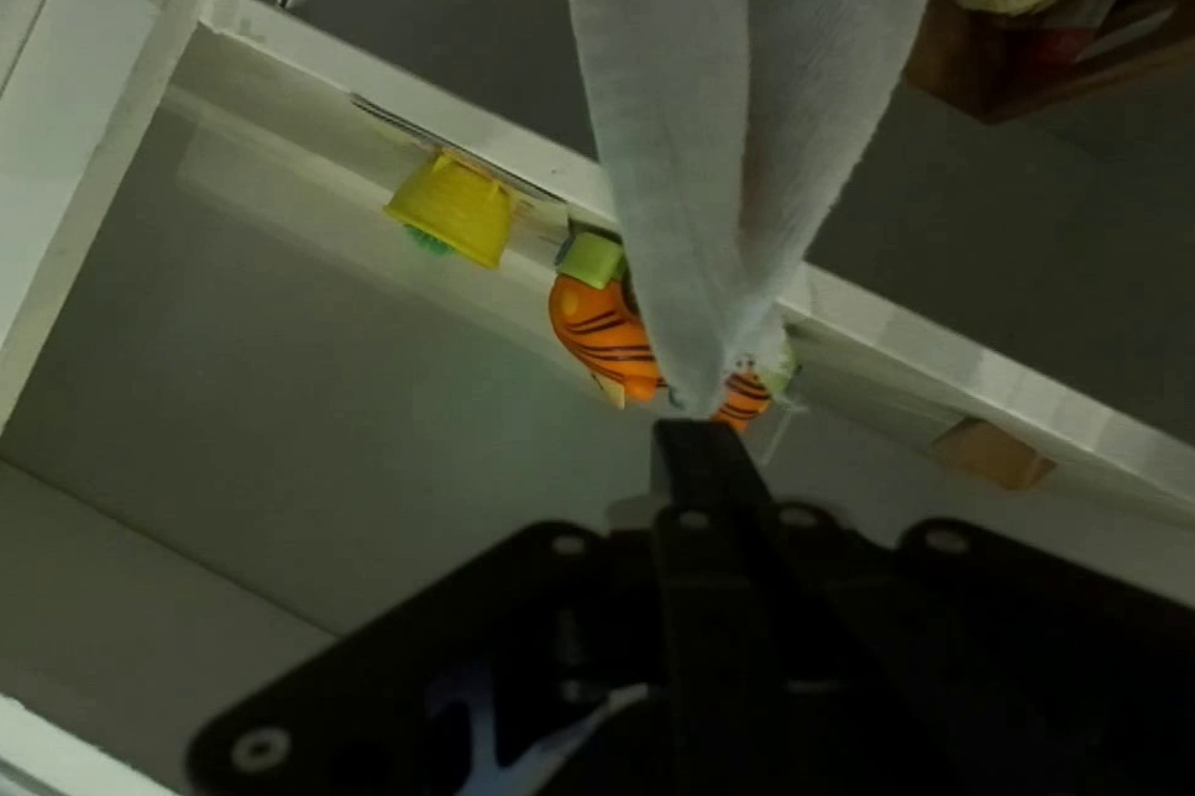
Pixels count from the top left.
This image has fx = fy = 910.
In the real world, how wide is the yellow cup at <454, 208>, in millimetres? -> I'd put it at 34 mm.
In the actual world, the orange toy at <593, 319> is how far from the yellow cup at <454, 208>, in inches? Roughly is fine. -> Around 3 in, point to point.
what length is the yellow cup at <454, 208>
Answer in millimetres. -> Roughly 50 mm.
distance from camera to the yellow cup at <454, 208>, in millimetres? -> Depth: 390 mm.
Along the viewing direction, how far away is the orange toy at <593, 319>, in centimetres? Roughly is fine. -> Depth: 39 cm.
